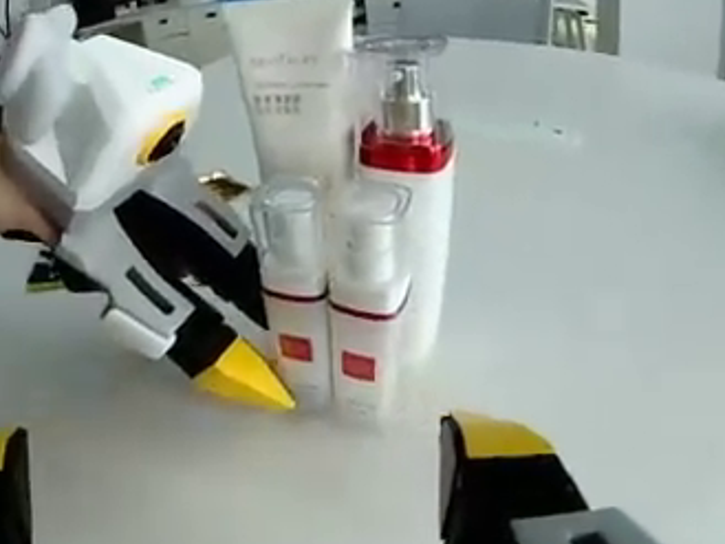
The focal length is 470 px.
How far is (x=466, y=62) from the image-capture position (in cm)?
79.5

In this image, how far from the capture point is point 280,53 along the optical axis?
0.585ft

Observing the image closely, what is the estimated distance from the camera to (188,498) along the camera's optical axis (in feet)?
0.616

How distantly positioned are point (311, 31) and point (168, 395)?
0.201 m

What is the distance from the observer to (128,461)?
0.199 metres

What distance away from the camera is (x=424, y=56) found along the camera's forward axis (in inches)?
6.49

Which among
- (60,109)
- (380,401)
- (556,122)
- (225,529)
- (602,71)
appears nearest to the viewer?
(60,109)

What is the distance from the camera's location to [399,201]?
0.533 ft

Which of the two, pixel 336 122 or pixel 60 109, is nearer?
pixel 60 109

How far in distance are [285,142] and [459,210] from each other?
0.218m

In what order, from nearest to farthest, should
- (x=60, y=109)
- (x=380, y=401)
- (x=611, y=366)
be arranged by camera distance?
1. (x=60, y=109)
2. (x=380, y=401)
3. (x=611, y=366)

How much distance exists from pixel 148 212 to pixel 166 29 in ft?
9.889

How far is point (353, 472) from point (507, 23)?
1143mm

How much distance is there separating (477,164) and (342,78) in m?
0.297

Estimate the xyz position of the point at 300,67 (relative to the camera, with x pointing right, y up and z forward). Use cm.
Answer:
(-2.3, 8.5, 18.0)

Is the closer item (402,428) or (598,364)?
(402,428)

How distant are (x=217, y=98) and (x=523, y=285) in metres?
0.590

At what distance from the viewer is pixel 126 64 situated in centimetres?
14.2

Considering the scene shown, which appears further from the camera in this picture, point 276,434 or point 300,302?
point 276,434

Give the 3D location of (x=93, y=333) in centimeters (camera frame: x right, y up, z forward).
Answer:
(-17.6, -4.6, 27.1)

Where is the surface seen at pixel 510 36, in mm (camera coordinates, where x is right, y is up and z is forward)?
(407, 564, 1026)

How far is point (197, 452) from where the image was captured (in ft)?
0.685

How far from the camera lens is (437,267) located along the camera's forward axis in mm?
215
